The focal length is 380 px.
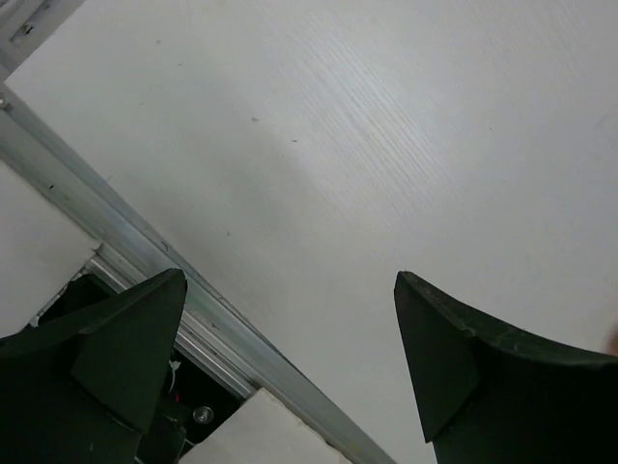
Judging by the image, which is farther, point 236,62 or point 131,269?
point 131,269

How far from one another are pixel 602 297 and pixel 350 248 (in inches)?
11.22

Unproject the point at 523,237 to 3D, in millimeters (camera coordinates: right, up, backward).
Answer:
(223, -2, -378)

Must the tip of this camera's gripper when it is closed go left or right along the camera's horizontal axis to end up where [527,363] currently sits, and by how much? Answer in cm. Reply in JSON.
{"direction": "right", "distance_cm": 4.2}

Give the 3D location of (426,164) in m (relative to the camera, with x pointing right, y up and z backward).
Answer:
(0.116, 0.066, -0.351)

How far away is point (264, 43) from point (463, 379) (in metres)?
0.31

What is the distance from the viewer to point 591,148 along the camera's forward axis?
1.193 feet

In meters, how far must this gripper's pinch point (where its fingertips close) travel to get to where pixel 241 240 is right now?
0.21

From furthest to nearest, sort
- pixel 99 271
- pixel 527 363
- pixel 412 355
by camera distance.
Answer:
1. pixel 99 271
2. pixel 412 355
3. pixel 527 363

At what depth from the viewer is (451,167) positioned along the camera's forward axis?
0.35 meters

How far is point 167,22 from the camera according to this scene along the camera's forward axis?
0.30 m

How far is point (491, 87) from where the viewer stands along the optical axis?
0.34 metres

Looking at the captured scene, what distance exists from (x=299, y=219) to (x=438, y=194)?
0.13m

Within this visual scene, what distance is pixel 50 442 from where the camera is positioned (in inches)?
2.93

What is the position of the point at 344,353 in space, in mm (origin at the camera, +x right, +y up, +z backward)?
(43, -120, -387)

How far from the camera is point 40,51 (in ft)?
0.98

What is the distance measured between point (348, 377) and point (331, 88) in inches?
11.16

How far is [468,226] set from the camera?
369mm

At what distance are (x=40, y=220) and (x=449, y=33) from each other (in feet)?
1.28

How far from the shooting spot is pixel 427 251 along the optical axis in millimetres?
371

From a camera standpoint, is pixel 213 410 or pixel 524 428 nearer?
pixel 524 428

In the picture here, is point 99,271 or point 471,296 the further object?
point 471,296

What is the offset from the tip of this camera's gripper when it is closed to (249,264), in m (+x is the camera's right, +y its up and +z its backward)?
(-0.043, -0.010, -0.206)

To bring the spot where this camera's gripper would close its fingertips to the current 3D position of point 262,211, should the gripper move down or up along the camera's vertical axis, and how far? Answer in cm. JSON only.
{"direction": "up", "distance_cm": 3.9}

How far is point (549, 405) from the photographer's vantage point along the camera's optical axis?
5.5 centimetres

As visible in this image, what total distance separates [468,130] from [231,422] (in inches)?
14.50

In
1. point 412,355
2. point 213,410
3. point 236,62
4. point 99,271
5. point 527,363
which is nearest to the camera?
point 527,363
